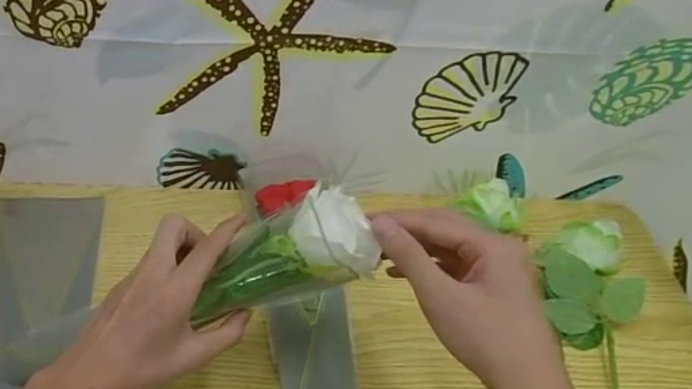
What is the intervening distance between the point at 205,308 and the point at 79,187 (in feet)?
0.836

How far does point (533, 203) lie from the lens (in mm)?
788

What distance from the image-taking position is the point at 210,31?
552 mm

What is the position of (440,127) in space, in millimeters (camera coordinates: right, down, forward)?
(83, -67, 687)

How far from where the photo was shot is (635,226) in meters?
0.790

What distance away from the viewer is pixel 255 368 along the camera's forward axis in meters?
0.552

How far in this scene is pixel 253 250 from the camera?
462 millimetres

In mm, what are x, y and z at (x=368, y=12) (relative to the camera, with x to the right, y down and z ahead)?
(14, -157, 574)

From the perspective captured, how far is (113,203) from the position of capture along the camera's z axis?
662mm

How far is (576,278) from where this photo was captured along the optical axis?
0.683 m

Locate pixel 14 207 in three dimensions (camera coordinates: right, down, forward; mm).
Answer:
(-362, 11, 696)

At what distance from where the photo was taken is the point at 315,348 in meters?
0.555

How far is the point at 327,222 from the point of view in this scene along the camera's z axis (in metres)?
0.441
